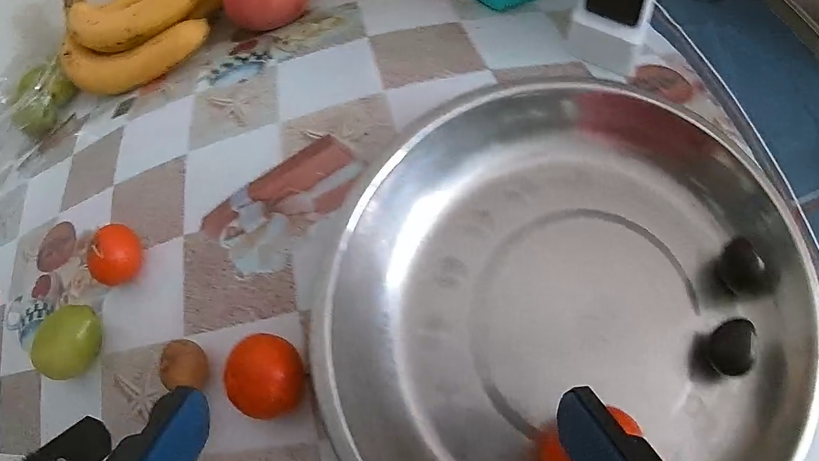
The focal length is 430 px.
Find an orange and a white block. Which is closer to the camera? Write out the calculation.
Orange: at (264, 373), depth ≈ 15.9 cm
White block: at (603, 41), depth ≈ 21.1 cm
Compare the depths: 15.9 < 21.1
Closer: orange
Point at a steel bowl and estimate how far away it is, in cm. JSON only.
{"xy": [534, 245], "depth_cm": 19.0}
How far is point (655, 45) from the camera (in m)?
0.228
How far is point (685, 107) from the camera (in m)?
0.205
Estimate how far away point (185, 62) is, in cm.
30.6
